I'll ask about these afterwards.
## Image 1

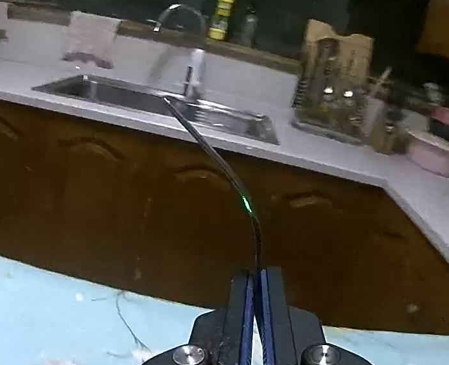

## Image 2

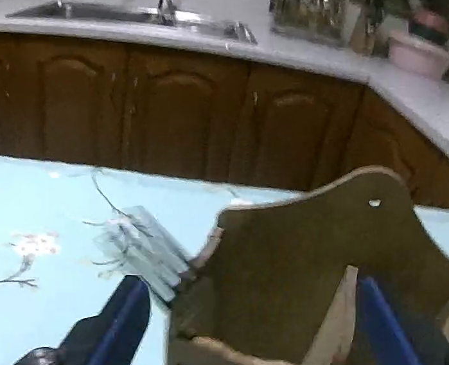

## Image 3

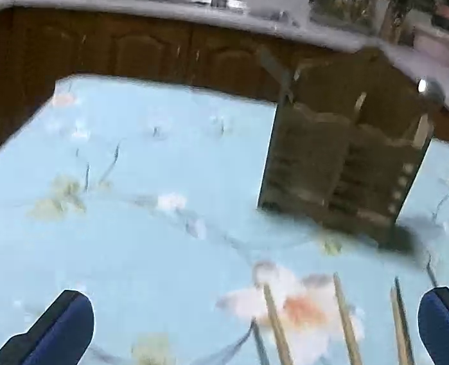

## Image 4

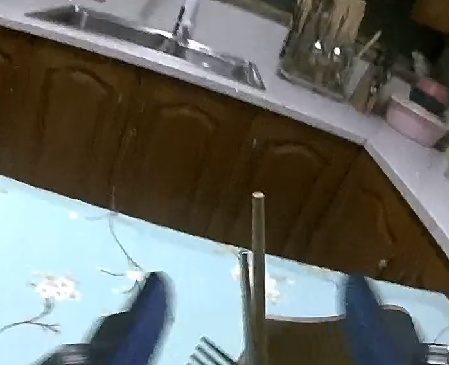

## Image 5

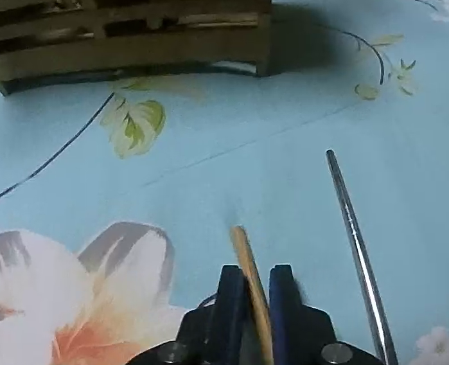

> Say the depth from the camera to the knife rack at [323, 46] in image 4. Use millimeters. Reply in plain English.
The depth is 1401 mm.
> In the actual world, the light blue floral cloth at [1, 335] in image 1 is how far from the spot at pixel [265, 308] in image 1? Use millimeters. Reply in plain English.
The distance is about 379 mm.
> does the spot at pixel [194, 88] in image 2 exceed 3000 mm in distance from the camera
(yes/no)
no
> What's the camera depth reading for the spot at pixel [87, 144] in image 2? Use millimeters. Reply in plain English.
The spot at pixel [87, 144] in image 2 sits about 1202 mm away.
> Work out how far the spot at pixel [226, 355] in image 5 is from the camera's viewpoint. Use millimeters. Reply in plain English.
I'd estimate 78 mm.
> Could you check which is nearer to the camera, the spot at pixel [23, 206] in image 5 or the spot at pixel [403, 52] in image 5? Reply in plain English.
The spot at pixel [23, 206] in image 5 is nearer.
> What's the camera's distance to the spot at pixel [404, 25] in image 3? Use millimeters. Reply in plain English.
1591 mm, roughly.
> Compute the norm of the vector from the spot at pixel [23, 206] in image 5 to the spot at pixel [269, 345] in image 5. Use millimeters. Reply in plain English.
About 107 mm, straight-line.
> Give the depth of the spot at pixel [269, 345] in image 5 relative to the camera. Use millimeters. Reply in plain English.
Approximately 115 mm.
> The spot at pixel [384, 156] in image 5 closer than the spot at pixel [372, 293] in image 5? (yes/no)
no
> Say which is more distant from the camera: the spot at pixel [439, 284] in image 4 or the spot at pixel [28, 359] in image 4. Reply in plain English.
The spot at pixel [439, 284] in image 4 is further away.
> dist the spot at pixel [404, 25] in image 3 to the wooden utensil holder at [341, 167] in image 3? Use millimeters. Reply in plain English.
Best guess: 1588 mm.
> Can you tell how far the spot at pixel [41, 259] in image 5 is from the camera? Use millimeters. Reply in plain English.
Around 134 mm.
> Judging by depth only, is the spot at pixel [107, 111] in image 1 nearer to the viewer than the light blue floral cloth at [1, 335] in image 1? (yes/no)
no
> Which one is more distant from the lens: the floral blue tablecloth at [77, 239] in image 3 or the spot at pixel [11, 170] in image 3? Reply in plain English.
The spot at pixel [11, 170] in image 3 is further away.
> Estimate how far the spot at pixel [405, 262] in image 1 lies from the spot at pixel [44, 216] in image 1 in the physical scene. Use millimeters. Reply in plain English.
Around 1103 mm, point to point.
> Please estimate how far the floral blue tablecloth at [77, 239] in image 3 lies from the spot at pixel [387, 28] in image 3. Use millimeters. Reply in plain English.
1698 mm or so.
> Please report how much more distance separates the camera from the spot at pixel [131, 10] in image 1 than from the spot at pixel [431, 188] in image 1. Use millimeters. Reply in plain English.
The gap is 470 mm.
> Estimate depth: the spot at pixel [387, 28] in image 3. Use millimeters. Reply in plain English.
Somewhere near 1588 mm.
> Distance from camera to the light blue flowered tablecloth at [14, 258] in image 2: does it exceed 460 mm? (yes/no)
no
